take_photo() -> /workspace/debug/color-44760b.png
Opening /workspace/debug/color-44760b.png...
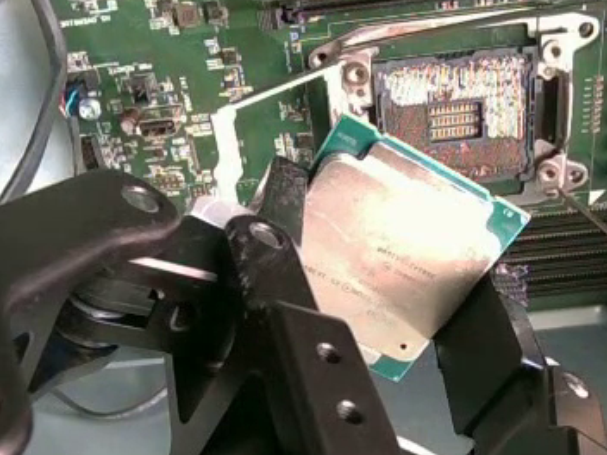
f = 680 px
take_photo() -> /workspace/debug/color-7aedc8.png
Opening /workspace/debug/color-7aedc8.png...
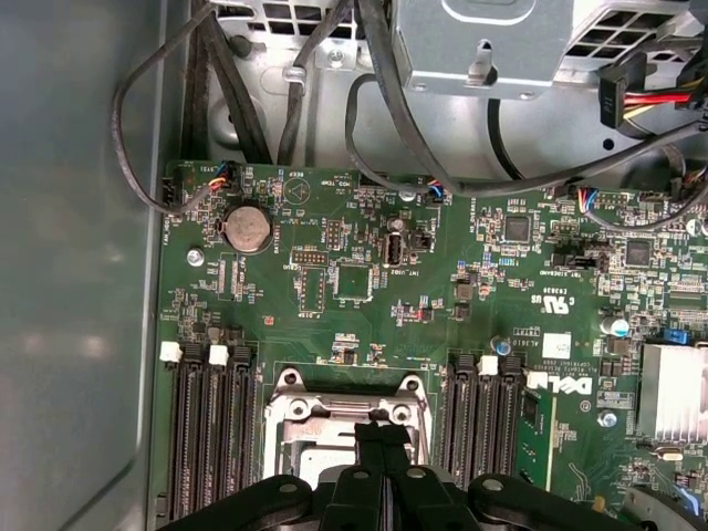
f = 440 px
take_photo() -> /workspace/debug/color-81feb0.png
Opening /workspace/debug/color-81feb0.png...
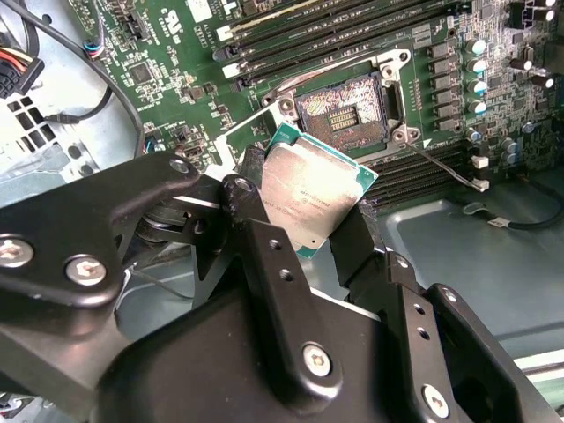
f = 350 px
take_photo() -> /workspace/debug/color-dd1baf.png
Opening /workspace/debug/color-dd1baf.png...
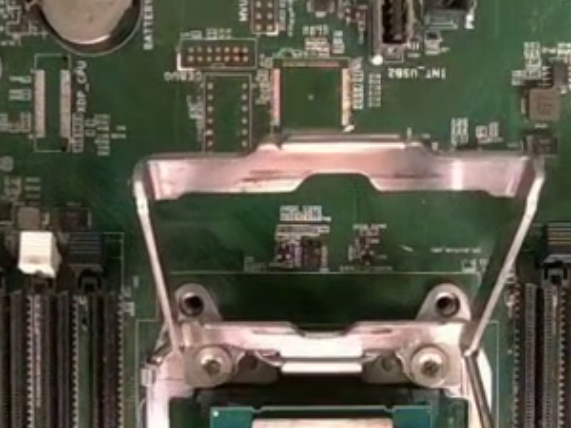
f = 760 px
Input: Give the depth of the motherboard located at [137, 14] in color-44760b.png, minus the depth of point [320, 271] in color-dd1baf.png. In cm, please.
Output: 7.9
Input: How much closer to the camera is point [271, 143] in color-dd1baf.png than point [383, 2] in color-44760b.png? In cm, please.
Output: 7.4
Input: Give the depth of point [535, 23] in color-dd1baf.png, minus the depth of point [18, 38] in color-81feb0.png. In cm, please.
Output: -2.8
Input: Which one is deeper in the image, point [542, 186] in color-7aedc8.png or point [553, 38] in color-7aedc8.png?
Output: point [542, 186] in color-7aedc8.png
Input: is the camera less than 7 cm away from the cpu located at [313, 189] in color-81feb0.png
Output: nope
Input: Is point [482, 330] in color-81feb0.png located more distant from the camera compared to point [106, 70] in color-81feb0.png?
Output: nope
